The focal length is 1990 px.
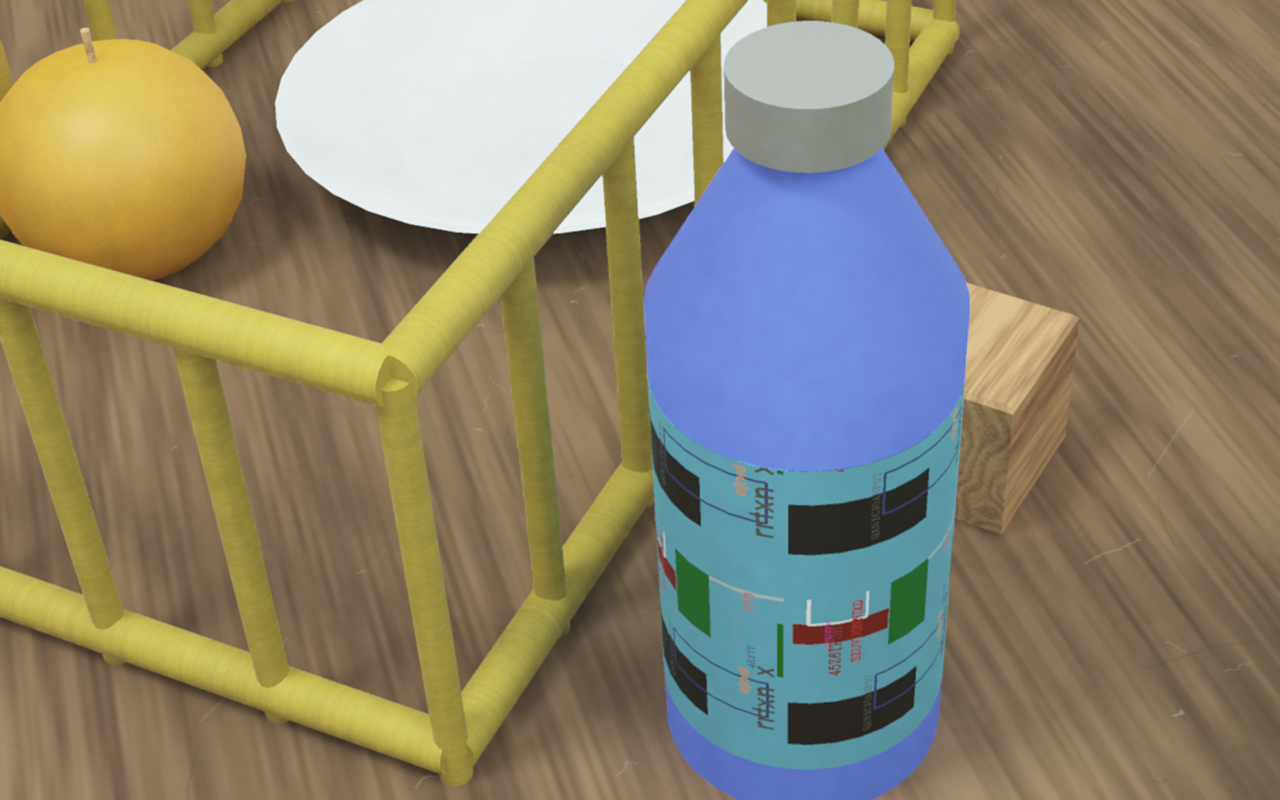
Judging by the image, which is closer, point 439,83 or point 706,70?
point 706,70

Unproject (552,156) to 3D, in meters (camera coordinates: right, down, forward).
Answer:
(-0.019, -0.052, 0.421)

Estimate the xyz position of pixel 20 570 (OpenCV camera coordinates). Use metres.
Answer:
(-0.158, 0.043, 0.506)

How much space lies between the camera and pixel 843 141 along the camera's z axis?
0.344 meters

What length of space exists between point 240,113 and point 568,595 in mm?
270

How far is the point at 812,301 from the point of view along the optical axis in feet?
1.168

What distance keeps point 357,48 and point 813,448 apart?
0.346 metres

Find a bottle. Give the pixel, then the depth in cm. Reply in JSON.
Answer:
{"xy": [805, 435], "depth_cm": 36.5}

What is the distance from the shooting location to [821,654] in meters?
0.403

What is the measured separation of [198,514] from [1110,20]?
14.38 inches

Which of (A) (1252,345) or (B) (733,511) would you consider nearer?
(B) (733,511)

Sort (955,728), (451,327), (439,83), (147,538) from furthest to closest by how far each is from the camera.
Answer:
(439,83) → (147,538) → (955,728) → (451,327)

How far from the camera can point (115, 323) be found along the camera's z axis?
0.392 meters

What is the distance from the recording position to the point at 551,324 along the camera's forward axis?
57.4 centimetres

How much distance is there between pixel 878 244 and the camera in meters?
0.357

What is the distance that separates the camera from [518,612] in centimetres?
47.1

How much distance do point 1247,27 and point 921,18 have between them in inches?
4.48

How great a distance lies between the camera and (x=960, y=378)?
0.381 m
